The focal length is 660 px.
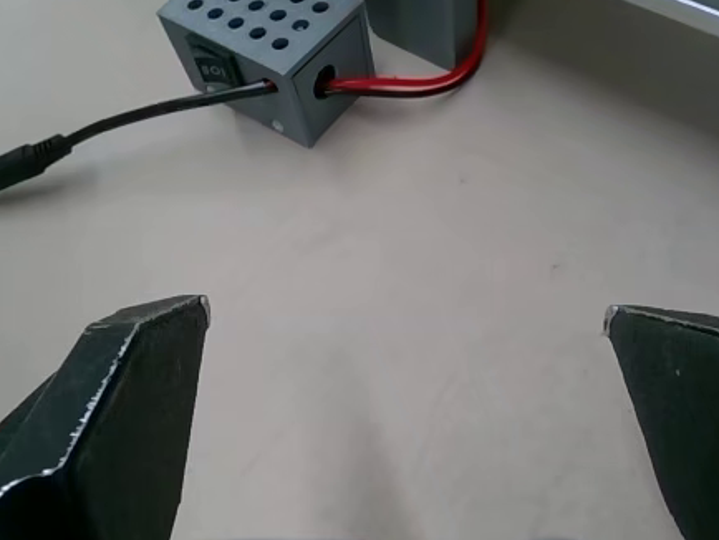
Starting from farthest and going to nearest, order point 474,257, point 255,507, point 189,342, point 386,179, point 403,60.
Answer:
point 403,60 → point 386,179 → point 474,257 → point 255,507 → point 189,342

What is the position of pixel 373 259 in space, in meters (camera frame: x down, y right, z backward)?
(-0.003, 0.004, -0.197)

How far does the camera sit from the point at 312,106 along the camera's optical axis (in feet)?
0.71

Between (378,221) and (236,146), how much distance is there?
62mm

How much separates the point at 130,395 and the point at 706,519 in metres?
0.07

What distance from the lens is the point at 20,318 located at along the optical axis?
0.20 meters

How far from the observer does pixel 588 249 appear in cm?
18.7

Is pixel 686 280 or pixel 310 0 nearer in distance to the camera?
pixel 686 280

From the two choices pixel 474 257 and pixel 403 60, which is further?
pixel 403 60

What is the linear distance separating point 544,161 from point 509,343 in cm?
6.6

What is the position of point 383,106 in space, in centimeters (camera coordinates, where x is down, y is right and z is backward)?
(-5.7, 0.8, -23.1)

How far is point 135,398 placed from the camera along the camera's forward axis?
0.07 m

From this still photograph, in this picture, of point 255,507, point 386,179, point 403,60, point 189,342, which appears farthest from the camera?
point 403,60

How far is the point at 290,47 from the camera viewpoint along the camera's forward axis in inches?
8.09

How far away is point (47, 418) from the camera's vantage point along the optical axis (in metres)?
0.06

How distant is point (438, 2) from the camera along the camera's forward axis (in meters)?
0.22

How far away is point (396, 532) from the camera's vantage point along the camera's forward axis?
15.2 centimetres

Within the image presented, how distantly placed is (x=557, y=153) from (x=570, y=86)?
3.1cm

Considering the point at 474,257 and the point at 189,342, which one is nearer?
the point at 189,342

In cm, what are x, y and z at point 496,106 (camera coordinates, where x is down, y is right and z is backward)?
(-5.5, 4.6, -22.4)

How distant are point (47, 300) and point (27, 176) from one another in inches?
1.93

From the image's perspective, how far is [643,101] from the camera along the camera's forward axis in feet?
0.71
